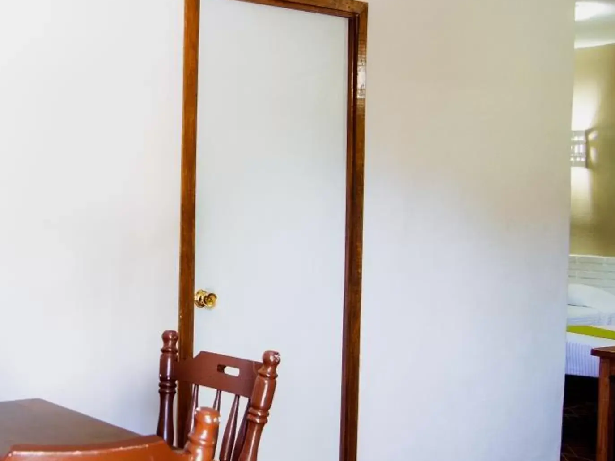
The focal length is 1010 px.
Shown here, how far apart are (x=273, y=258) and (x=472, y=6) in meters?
1.67

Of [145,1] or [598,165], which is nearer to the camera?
[145,1]

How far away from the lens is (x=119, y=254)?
3661 millimetres

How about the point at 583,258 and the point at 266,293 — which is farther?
the point at 583,258

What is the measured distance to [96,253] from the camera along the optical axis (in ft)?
11.8

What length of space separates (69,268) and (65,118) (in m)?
0.53

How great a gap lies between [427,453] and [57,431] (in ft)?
8.34

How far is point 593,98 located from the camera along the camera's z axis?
8514mm

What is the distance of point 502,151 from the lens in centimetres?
509

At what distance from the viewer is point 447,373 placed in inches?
190

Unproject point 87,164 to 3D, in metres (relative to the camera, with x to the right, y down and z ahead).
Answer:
(-0.79, -0.24, 3.57)

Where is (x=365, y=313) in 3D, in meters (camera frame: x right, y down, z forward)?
(0.24, 0.36, 4.47)

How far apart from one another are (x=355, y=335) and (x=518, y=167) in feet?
4.45

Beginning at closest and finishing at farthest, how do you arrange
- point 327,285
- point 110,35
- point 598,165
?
point 110,35
point 327,285
point 598,165

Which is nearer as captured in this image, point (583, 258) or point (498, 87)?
point (498, 87)

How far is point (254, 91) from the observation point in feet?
13.4

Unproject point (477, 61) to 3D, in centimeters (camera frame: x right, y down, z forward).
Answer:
(80, -80, 495)

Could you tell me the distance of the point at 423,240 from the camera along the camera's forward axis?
15.5 feet

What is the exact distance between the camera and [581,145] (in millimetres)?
8554

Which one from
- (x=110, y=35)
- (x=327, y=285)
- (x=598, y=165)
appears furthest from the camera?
(x=598, y=165)

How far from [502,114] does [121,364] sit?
2386 mm

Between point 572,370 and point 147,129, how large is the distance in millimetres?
3933

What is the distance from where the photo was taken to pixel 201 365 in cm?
295
